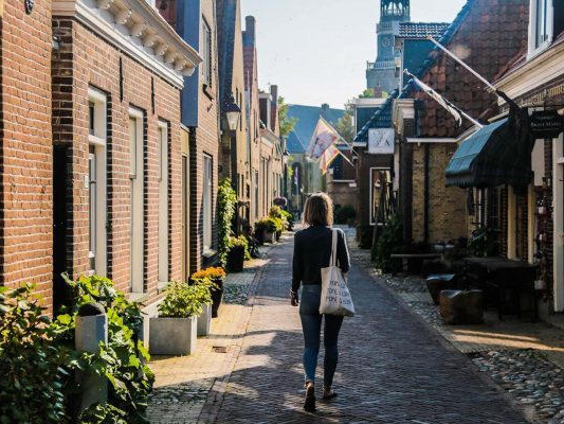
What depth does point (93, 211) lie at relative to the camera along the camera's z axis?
394 inches

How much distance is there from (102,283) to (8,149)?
1269 mm

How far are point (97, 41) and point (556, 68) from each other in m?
7.30

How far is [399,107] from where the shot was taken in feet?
81.9

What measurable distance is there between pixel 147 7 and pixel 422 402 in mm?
5692

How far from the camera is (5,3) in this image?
7059mm

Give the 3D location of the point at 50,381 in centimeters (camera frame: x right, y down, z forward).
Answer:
(-132, 96, 526)

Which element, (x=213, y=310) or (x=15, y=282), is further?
(x=213, y=310)

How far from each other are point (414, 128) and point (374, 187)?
1441 centimetres

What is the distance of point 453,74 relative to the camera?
2399 centimetres

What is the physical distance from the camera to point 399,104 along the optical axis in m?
24.8

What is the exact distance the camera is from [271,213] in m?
44.0

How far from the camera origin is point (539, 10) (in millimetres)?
15105

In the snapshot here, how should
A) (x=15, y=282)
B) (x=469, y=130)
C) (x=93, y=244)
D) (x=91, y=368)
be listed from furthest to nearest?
(x=469, y=130), (x=93, y=244), (x=15, y=282), (x=91, y=368)

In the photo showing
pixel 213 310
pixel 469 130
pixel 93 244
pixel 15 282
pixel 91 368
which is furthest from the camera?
pixel 469 130

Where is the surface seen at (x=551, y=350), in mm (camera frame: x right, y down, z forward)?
(3361, 1721, 11218)

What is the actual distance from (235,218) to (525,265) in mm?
13471

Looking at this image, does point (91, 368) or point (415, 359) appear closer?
point (91, 368)

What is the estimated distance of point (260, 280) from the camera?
22.2 m

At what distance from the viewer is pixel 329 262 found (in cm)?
801

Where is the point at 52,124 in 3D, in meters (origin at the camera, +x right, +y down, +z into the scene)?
(-2.15, -0.82, 8.62)

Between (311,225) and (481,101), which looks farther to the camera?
(481,101)

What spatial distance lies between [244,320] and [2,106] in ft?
26.1
